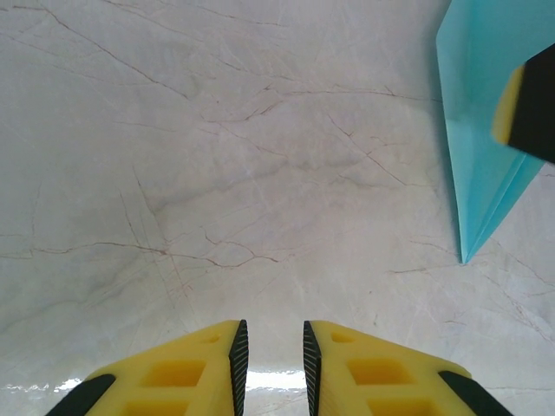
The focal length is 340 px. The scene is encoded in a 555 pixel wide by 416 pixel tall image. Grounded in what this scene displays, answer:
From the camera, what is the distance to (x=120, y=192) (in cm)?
13.6

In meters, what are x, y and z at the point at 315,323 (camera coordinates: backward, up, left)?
(-0.084, -0.028, -0.011)

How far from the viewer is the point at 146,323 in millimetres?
139

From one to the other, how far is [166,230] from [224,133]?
0.050 meters

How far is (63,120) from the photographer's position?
0.425 ft

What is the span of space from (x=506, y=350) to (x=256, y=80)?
0.757ft

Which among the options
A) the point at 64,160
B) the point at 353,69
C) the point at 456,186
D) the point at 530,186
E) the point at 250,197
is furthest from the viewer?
the point at 530,186

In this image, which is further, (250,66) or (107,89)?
(250,66)

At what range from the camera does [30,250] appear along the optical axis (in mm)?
124

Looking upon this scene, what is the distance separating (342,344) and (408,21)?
197 millimetres

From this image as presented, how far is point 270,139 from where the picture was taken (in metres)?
0.162

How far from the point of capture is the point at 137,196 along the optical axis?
0.455 ft

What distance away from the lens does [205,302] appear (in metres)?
0.148

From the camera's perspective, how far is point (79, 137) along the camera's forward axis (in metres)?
0.131

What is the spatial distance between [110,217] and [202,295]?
50 mm

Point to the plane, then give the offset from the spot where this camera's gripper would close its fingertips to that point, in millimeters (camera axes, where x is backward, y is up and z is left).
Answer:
(477,130), offset (-114, 83, -125)

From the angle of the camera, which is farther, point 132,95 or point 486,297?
point 486,297

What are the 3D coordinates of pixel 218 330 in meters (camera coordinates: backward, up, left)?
(-0.081, -0.029, 0.013)
